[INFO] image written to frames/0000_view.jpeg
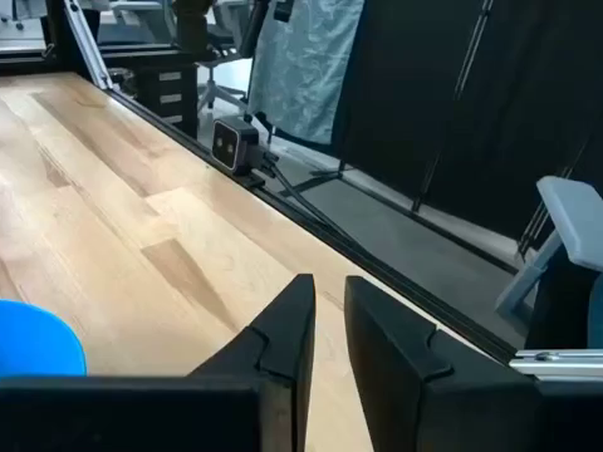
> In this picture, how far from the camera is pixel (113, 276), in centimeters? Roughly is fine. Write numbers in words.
Twenty-seven centimetres
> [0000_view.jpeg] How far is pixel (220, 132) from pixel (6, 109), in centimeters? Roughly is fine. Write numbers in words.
Twenty-seven centimetres
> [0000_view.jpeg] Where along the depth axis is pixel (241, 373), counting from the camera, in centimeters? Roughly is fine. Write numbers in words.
Six centimetres
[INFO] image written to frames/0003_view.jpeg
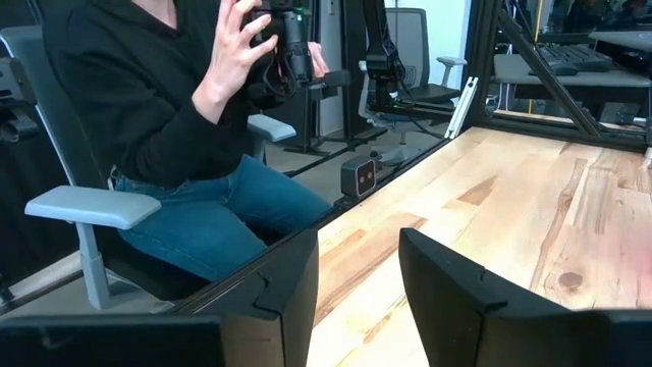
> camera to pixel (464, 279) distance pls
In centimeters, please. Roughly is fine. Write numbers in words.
Seven centimetres
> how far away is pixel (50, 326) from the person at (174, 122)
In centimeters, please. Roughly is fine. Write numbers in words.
Fifty-three centimetres
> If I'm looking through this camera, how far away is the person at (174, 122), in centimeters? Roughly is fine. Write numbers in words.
Fifty centimetres
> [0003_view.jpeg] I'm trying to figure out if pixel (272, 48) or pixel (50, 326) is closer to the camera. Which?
Pixel (50, 326)
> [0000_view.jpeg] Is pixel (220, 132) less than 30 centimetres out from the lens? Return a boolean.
False
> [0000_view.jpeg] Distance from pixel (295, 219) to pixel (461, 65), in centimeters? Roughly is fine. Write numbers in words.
One hundred thirty-nine centimetres
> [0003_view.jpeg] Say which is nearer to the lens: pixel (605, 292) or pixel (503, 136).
Pixel (605, 292)
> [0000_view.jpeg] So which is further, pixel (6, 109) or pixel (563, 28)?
Pixel (563, 28)
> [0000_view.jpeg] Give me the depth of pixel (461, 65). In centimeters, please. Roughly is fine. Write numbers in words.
One hundred forty-eight centimetres
